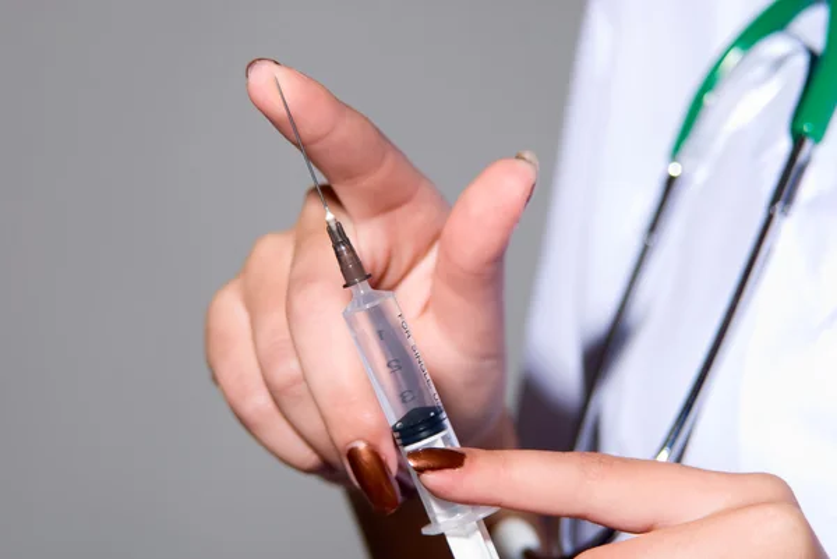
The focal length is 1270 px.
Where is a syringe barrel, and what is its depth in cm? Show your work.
Position in the image: (405, 393)
Edge pixels: (360, 282), (458, 527)
Size in pixels = sqrt((458 - 360)^2 + (527 - 282)^2) = 264 px
Real size: about 6.6 cm
Depth = focal length * real size / size in pixels = 1270 * 6.6 / 264 = 31.8 cm
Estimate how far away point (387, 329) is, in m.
0.32
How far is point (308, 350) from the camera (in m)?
0.34
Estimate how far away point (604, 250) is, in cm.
46.3
